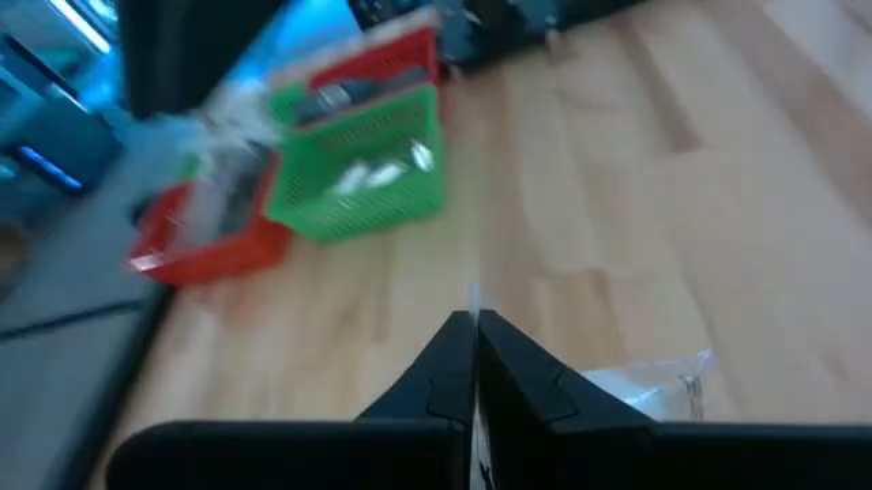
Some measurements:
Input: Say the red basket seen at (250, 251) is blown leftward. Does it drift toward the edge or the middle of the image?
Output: the edge
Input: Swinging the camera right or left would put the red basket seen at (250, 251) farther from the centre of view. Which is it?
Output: right
